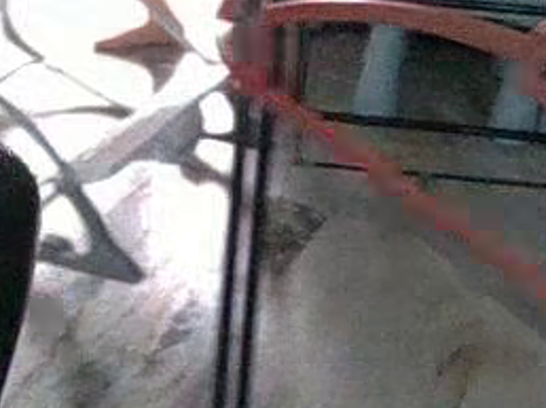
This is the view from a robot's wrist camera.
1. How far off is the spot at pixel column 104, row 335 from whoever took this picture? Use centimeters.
108.9 centimeters.
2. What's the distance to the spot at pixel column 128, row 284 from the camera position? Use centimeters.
116.1 centimeters.
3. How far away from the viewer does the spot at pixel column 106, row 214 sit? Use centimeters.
127.3 centimeters.
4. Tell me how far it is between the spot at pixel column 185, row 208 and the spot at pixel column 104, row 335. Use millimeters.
271 millimeters.
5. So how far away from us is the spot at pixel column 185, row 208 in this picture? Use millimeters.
1292 millimeters.
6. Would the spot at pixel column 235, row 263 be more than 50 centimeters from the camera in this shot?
Yes.
